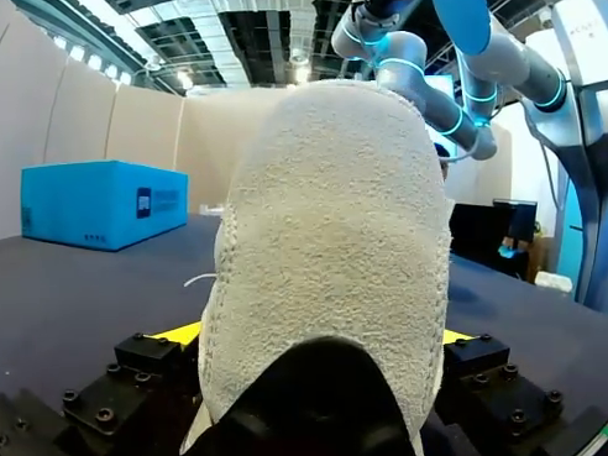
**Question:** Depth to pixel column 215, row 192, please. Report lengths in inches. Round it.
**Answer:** 96 in

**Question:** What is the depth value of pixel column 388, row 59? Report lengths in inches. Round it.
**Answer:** 17 in

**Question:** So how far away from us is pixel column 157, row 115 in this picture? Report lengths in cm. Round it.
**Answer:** 215 cm

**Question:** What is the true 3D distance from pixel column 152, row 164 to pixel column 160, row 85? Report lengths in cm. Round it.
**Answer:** 402 cm

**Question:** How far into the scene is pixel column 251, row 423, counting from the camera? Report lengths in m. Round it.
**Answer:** 0.04 m

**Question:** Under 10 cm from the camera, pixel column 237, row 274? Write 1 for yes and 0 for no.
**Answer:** 1

